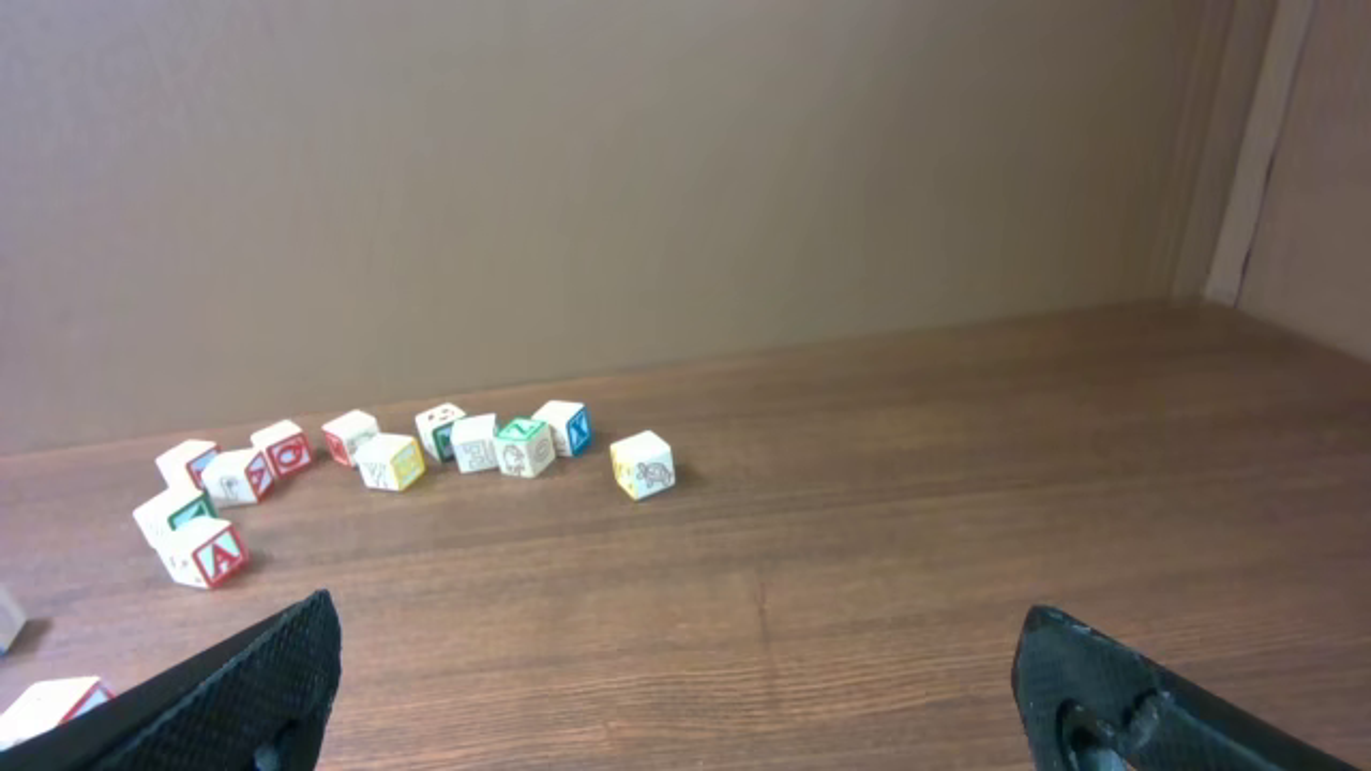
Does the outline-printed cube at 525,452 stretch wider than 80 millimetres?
Nope
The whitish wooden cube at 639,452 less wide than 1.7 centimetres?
Nope
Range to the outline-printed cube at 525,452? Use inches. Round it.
19
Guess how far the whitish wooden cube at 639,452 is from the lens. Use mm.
450
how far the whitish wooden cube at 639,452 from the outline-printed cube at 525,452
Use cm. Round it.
9
